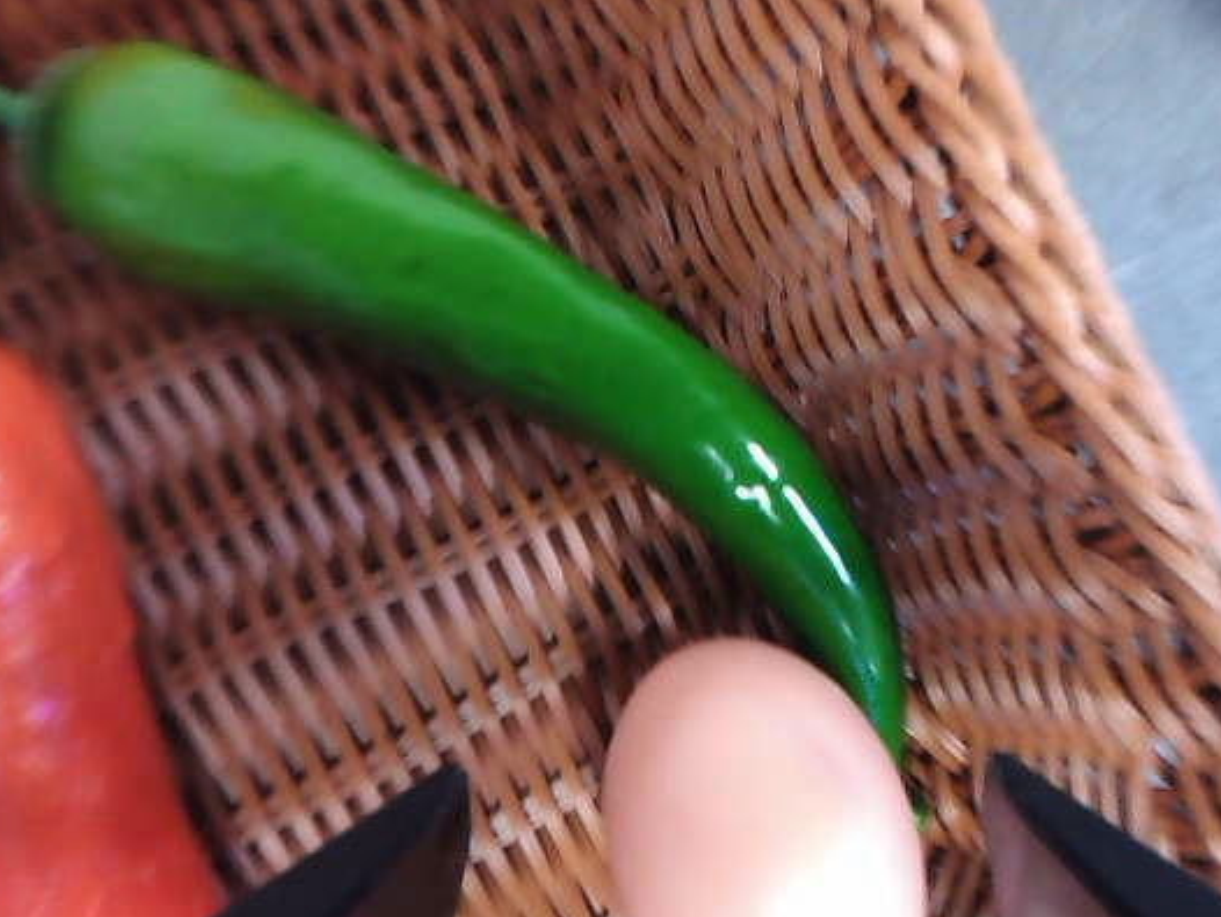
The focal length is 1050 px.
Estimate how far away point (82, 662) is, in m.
0.14
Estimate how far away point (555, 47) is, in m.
0.17
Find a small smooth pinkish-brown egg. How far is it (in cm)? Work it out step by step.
Location: (767, 850)
Edge pixels: (612, 877), (921, 837)
Span in the image = √((921 - 612)² + (877 - 837)²) = 312 px
True span ≈ 4.4 cm
Depth = focal length · true span / span in the image = 1050 · 4.4 / 312 = 14.8 cm
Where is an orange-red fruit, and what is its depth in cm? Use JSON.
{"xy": [63, 718], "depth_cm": 13.4}
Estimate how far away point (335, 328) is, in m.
0.14
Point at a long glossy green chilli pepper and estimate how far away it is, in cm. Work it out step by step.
Location: (481, 323)
Edge pixels: (49, 67), (892, 611)
Span in the image = √((892 - 49)² + (611 - 67)²) = 1003 px
True span ≈ 13.6 cm
Depth = focal length · true span / span in the image = 1050 · 13.6 / 1003 = 14.2 cm
